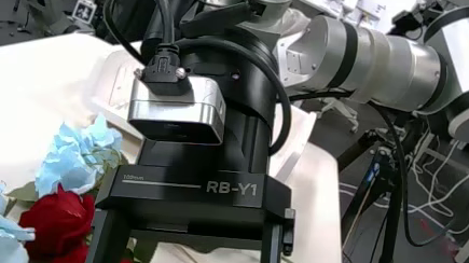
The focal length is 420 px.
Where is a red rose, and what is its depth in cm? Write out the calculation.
Position in the image: (61, 222)
Edge pixels: (42, 198), (74, 247)
Span in the image = √((74 - 42)² + (247 - 198)²) = 59 px
Actual span ≈ 5.9 cm
Depth = focal length × actual span / span in the image = 420 × 5.9 / 59 = 42.0 cm
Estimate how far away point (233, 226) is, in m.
0.244
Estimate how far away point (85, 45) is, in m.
1.001
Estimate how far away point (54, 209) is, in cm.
40.6
